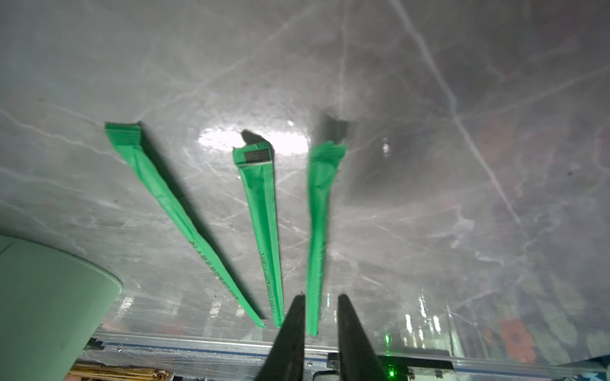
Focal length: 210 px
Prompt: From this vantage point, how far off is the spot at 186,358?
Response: about 443mm

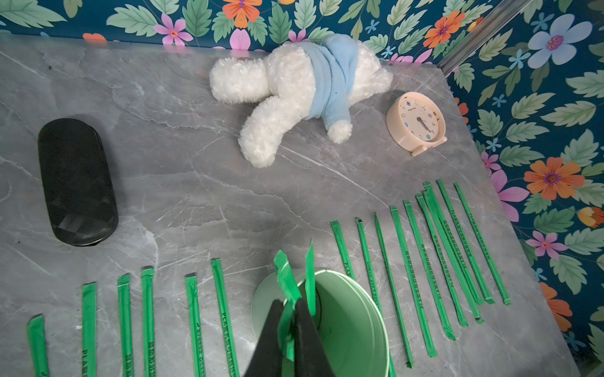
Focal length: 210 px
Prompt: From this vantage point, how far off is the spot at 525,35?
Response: about 481mm

